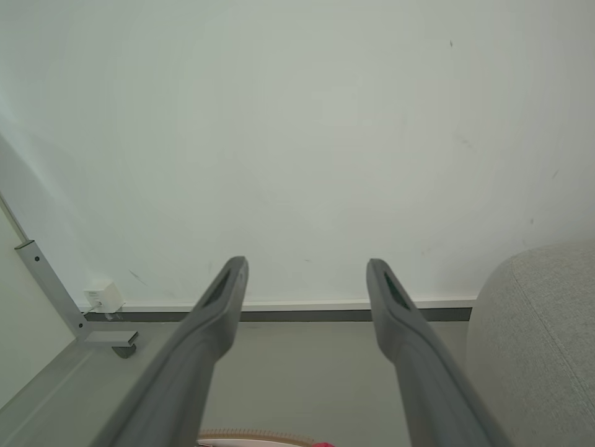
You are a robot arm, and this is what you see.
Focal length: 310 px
The spot at x=528, y=211 sits 57 centimeters from the camera.
From where the picture was taken, the spot at x=176, y=290 is about 90 centimeters away.
By my estimate, the spot at x=177, y=270 is 87 centimeters from the camera.
A string stretched from the spot at x=177, y=270 to the spot at x=325, y=45 would measure 67 centimeters.
Relative to the camera, the spot at x=325, y=45 sits at a depth of 54 centimeters.
The camera's distance to the spot at x=511, y=179 comes out to 55 centimeters.
A straight line from the spot at x=528, y=211 to the spot at x=225, y=109 would be 63 centimeters long.
Depth comparison of the spot at x=225, y=109 and the spot at x=79, y=383: the farther is the spot at x=79, y=383.
